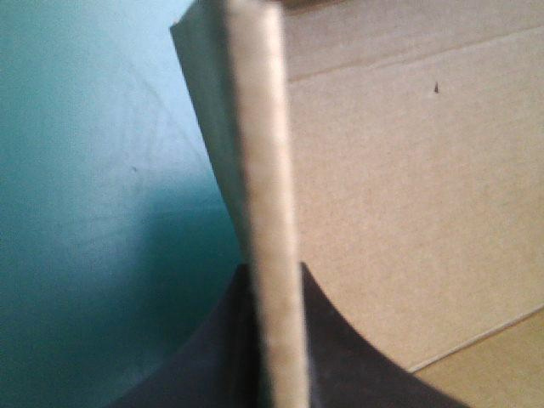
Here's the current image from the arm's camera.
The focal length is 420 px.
From the lens, the surface at [105, 17] is about 25.7 cm away.
In camera coordinates, the surface at [201, 179] has a depth of 25.1 cm.
The estimated depth of the surface at [145, 326] from the camera is 22.3 cm.
A string stretched from the surface at [133, 162] to the surface at [360, 352] would measure 19.5 cm.
